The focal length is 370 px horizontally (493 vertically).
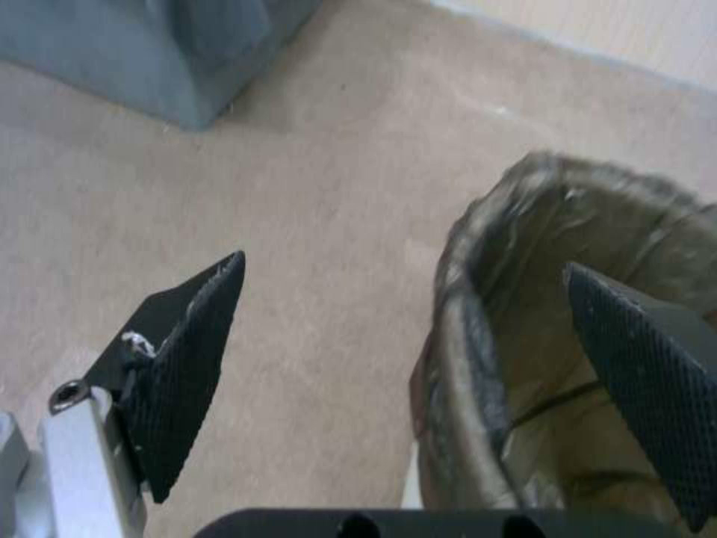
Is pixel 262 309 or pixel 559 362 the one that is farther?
pixel 262 309

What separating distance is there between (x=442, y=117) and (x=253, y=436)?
607mm

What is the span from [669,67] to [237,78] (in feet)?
3.823

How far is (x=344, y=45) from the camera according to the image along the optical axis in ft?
2.906

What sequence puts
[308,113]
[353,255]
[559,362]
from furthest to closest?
[308,113] → [353,255] → [559,362]

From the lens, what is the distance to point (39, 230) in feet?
1.585

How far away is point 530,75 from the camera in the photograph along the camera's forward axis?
3.073 ft

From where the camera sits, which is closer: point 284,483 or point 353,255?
point 284,483

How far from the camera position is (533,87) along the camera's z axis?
90.3 centimetres

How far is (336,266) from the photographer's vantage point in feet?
1.706

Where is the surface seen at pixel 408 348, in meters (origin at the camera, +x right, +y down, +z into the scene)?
(0.061, 0.069, 0.466)

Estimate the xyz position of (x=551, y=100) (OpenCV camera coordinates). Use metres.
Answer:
(0.458, -0.315, 0.876)

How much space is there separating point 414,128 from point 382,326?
0.382 m

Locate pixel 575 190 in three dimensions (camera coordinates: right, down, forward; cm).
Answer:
(13.6, -4.0, 23.1)

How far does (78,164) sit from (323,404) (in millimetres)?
479

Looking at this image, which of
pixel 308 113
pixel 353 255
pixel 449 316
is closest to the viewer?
pixel 449 316

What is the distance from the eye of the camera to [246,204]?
0.562 meters

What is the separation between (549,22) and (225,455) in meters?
1.190

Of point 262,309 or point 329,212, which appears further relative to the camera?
point 329,212

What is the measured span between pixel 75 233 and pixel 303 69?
1.647 feet

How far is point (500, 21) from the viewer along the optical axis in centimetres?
109.2

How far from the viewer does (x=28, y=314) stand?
0.419 metres

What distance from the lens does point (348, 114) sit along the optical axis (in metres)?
0.730
